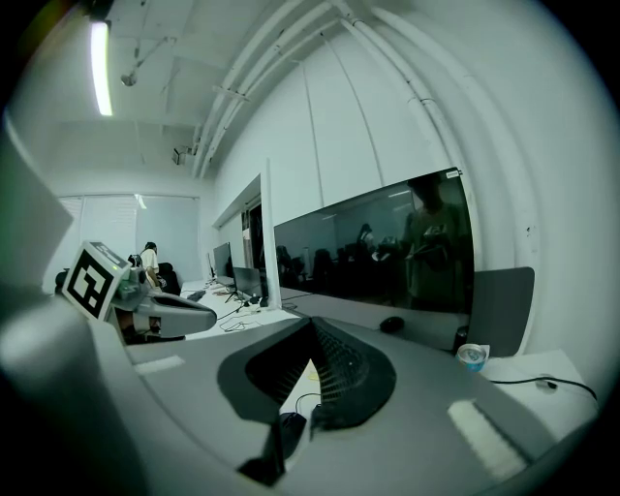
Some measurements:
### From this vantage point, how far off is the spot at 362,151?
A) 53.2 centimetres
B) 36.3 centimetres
A

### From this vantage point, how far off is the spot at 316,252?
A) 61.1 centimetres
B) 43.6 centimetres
B

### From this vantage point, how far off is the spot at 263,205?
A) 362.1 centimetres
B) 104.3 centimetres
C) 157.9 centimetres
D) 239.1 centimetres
B

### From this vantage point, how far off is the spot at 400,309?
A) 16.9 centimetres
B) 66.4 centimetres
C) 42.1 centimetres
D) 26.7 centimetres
D

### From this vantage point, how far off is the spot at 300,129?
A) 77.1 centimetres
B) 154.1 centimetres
A

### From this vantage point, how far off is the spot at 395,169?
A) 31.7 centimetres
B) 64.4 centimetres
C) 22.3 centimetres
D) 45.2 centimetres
D

